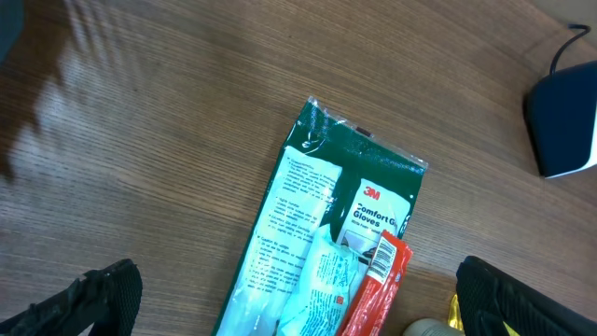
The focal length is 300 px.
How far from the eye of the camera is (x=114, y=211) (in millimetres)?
216

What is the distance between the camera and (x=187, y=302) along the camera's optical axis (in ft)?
0.736

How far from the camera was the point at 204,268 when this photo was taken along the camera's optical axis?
0.757 ft

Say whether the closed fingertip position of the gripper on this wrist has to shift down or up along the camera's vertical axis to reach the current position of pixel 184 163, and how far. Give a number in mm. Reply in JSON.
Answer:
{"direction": "up", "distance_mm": 38}

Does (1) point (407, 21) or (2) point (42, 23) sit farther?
(1) point (407, 21)

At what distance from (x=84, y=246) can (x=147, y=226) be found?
0.042m

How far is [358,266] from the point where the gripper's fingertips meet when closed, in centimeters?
14.7

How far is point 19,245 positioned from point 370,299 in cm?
23.9

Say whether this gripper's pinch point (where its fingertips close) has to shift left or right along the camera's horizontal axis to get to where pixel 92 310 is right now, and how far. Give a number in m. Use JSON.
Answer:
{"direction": "left", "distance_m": 0.048}

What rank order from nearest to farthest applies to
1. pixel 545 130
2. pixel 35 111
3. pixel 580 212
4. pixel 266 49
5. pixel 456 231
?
1. pixel 35 111
2. pixel 266 49
3. pixel 456 231
4. pixel 545 130
5. pixel 580 212

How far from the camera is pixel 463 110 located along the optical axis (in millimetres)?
338

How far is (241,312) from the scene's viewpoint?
0.219 meters

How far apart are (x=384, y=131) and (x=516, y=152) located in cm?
18.4

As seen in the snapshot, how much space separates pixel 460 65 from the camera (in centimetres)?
34.6

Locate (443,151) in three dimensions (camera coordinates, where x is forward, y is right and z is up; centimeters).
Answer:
(32.1, 15.4, 1.8)

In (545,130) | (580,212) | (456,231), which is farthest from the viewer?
(580,212)

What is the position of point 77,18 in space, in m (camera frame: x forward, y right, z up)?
(0.224, -0.165, 0.112)

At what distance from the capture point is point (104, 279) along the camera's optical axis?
7.7 cm

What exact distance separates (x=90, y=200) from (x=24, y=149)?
5.3cm

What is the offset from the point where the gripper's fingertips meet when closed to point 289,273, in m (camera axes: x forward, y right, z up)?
(0.137, -0.007, -0.047)

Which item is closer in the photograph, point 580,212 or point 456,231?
point 456,231

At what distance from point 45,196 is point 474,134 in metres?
0.398

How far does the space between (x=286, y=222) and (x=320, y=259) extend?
0.131ft

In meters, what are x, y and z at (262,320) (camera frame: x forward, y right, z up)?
(0.223, -0.027, -0.112)

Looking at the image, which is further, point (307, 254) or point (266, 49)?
point (266, 49)

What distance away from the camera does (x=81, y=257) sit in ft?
0.676

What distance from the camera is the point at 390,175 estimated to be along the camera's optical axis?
278mm
